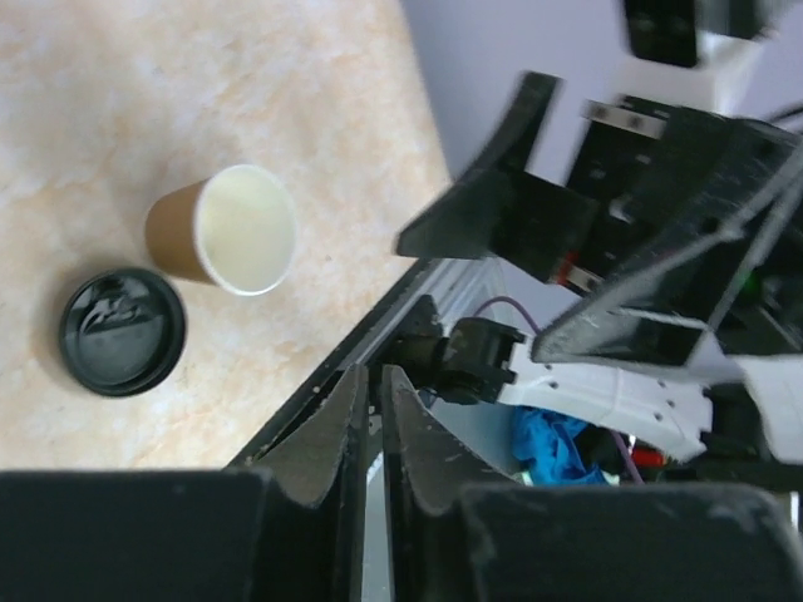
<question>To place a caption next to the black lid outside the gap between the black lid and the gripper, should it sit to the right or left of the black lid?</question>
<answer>left</answer>
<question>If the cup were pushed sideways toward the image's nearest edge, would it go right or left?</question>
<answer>left</answer>
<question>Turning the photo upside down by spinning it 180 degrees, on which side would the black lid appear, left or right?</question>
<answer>right</answer>
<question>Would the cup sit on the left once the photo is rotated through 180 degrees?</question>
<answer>no</answer>
